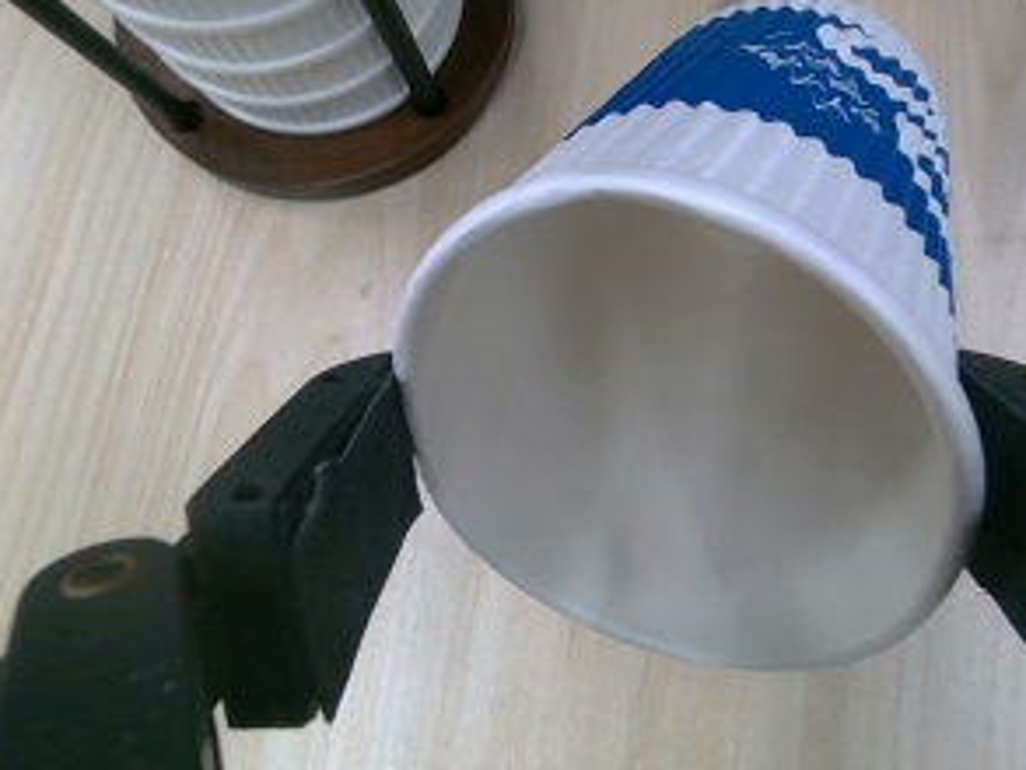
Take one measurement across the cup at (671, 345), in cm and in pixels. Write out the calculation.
Real span ≈ 5.9 cm
Endpoints: (401, 376), (954, 313)
Apparent span = √((954 − 401)² + (376 − 313)²) = 557 px
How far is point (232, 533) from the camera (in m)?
0.064
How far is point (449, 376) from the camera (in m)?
0.090
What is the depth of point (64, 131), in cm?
20.8
